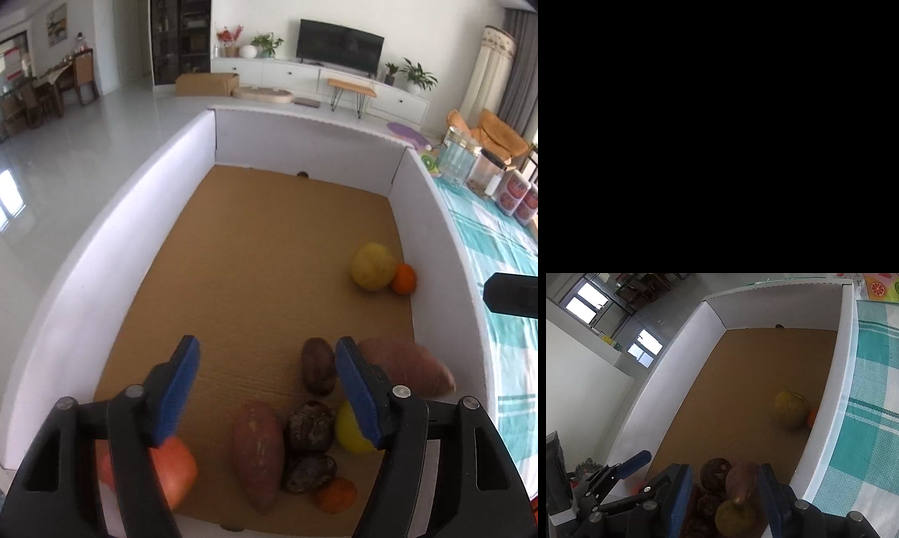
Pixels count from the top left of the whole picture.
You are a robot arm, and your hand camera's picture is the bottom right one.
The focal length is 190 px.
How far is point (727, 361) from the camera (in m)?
0.377
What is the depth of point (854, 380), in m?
0.230
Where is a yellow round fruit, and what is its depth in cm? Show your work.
Position in the image: (790, 409)
Edge pixels: (773, 403), (808, 417)
Size in the image = sqrt((808 - 773)**2 + (417 - 403)**2) = 38 px
Actual size ~ 4.9 cm
Distance from the camera = focal length * actual size / size in the image = 190 * 4.9 / 38 = 24.5 cm
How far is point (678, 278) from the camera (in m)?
3.110
